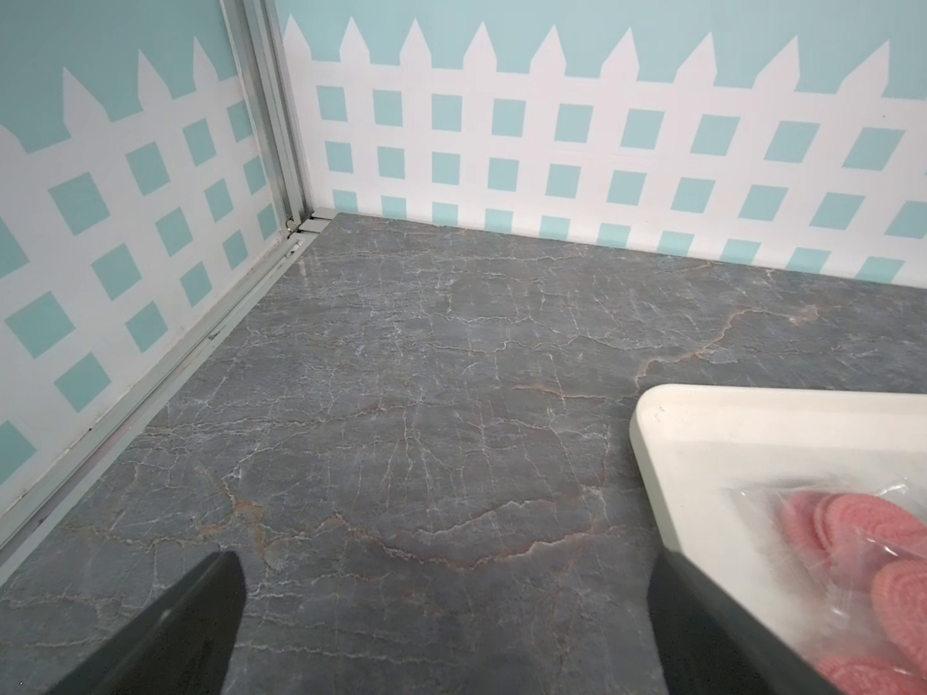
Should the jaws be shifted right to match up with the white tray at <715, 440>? yes
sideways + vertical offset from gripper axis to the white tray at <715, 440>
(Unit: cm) 15.4 to the right, then 6.8 down
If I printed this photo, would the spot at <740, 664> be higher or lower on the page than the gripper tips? lower
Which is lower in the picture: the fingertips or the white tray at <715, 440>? the fingertips
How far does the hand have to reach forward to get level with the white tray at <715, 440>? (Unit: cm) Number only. 12.6
